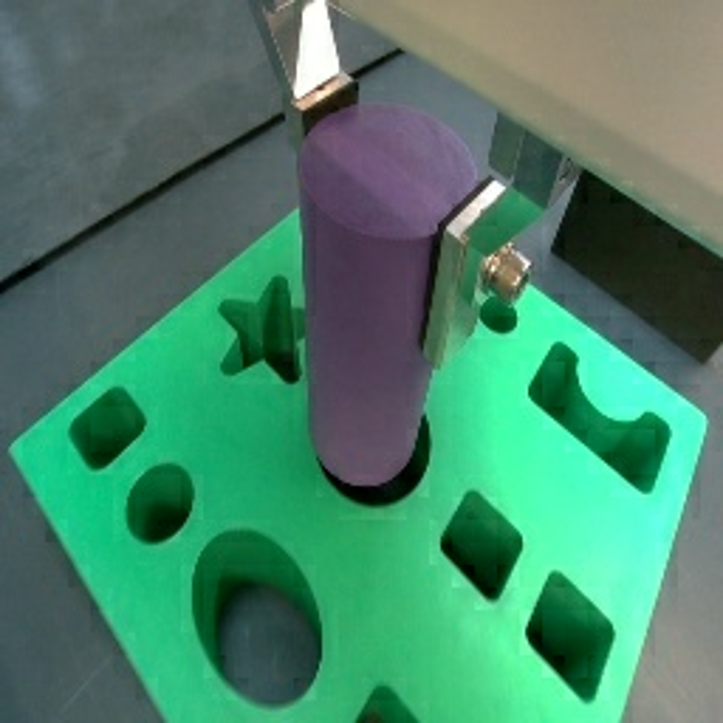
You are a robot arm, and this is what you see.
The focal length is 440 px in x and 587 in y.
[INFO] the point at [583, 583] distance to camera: 17 cm
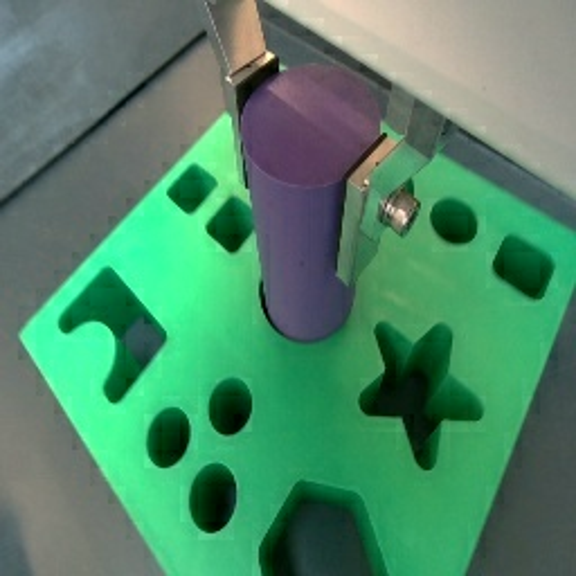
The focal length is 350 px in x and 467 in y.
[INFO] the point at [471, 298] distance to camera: 18 cm
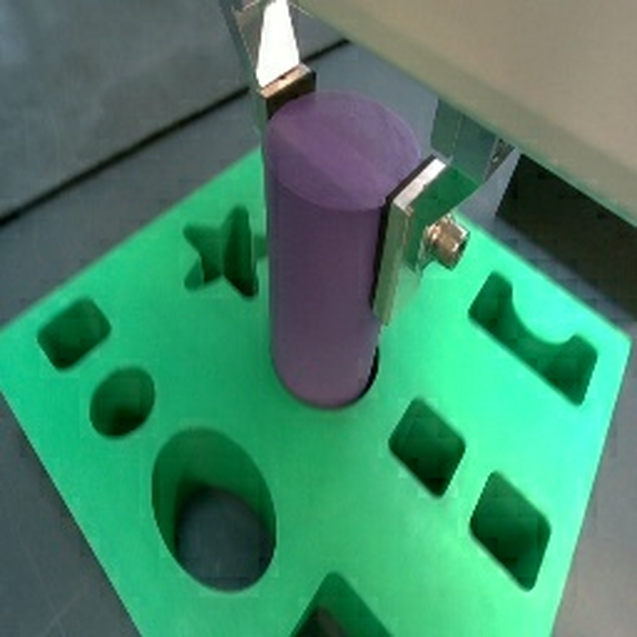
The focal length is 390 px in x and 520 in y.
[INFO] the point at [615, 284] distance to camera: 29 cm
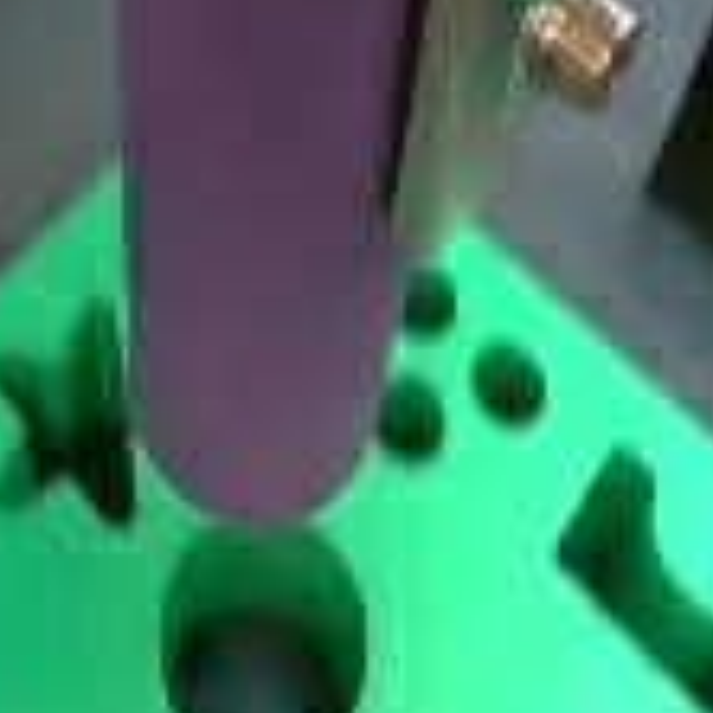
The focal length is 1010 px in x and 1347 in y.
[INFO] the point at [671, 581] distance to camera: 28 cm
